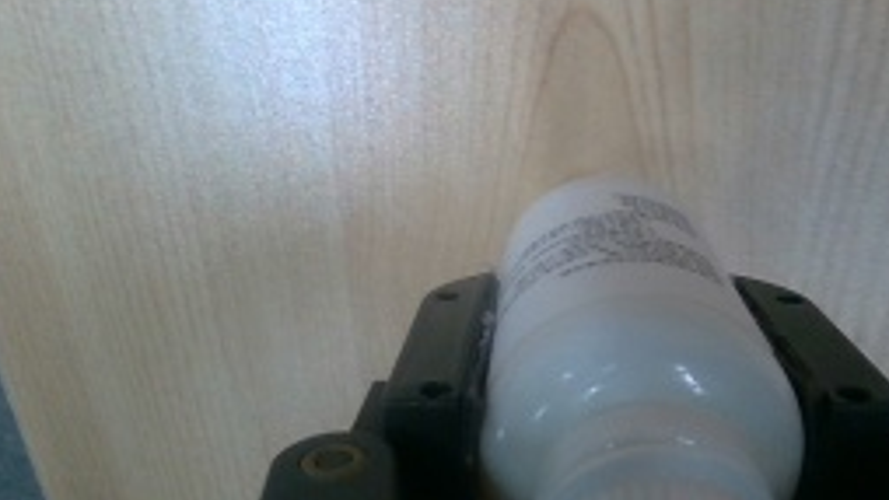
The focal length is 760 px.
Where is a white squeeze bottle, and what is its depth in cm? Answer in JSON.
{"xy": [642, 424], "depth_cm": 6.8}
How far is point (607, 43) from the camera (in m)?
0.135
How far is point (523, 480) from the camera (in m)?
0.074
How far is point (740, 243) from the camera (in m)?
0.152
